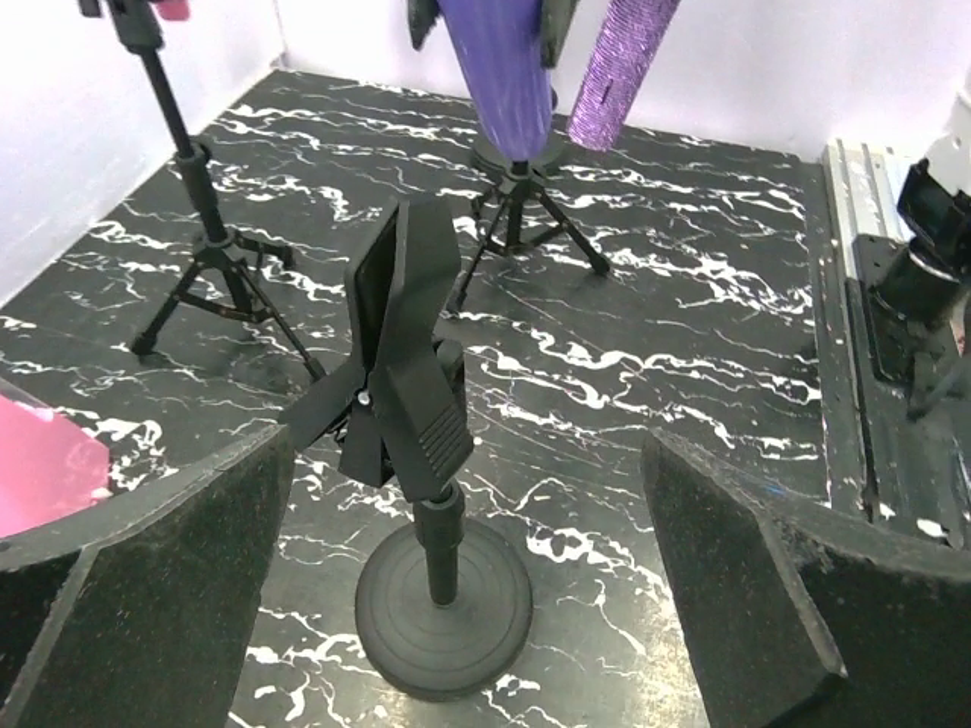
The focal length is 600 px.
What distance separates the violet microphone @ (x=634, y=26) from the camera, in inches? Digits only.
13.7

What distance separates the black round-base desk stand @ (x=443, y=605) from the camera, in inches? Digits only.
14.0

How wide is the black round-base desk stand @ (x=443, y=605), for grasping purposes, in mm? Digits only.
108

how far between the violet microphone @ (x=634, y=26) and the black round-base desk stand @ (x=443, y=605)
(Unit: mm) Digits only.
362

